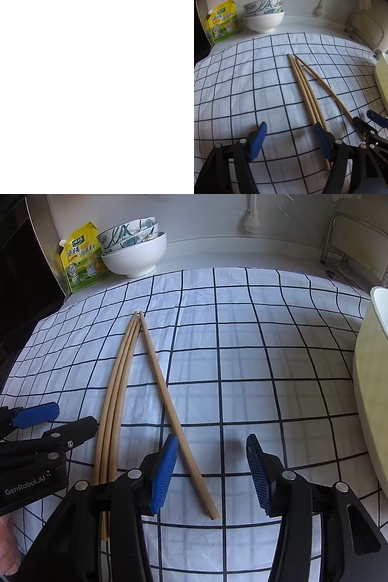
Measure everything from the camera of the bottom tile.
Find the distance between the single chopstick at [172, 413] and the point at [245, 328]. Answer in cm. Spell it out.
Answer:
Twelve centimetres.
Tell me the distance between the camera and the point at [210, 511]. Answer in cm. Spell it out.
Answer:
Eleven centimetres.
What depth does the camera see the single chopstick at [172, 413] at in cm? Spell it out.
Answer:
Fifteen centimetres.
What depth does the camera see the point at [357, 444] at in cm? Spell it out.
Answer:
Eleven centimetres.
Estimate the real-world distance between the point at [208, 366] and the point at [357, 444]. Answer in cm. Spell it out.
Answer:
Sixteen centimetres.
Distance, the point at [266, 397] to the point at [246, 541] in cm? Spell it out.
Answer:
Twelve centimetres.
